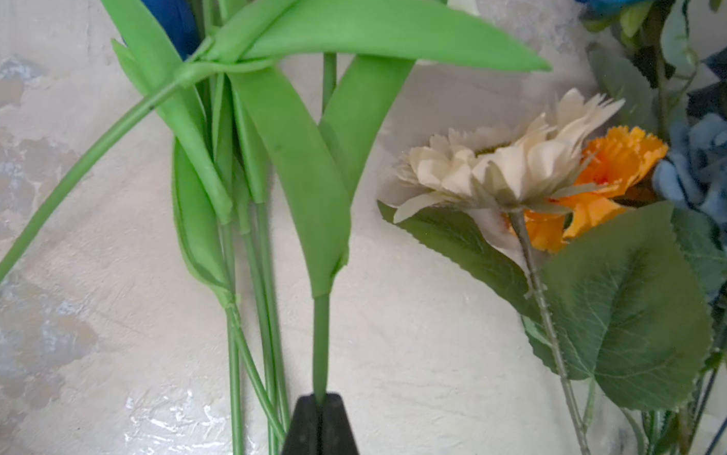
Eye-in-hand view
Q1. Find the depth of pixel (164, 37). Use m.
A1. 0.138 m

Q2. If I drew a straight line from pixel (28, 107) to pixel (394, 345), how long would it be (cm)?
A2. 23.4 cm

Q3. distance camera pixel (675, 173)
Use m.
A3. 0.187 m

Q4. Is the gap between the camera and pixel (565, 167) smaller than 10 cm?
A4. no

